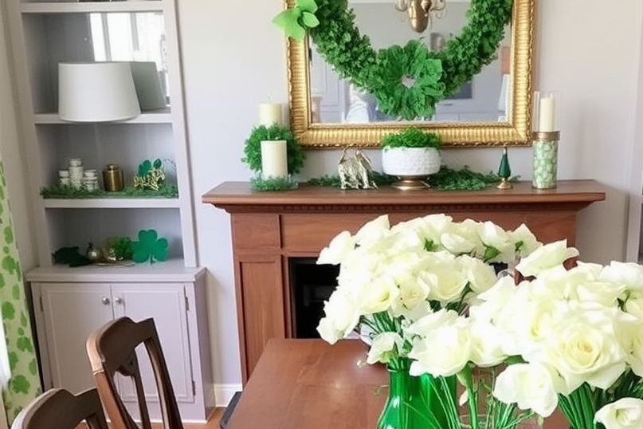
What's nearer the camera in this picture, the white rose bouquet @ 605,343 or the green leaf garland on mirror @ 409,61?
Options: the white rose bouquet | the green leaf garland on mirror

the white rose bouquet

